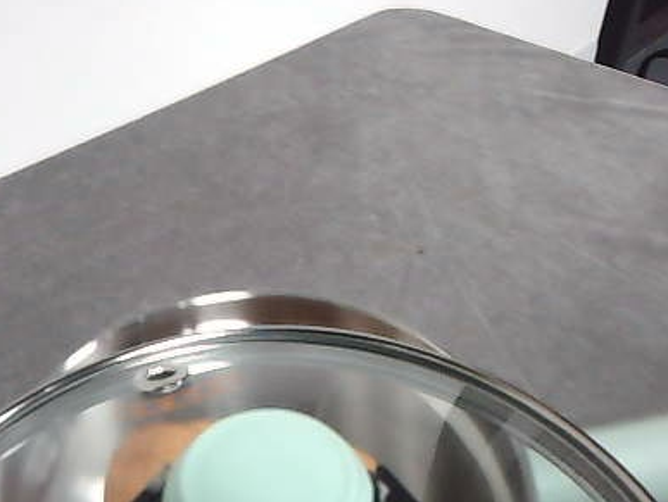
the orange-brown potato at pixel <145, 463> observed depth (millimetres):
172
the surface at <147, 14> depth from viewpoint (millimetres):
651
the surface at <147, 14> / the surface at <163, 112> distance (millimetres):
84
camera proximity the surface at <535, 463> vs the surface at <627, 209>:
surface at <535, 463>
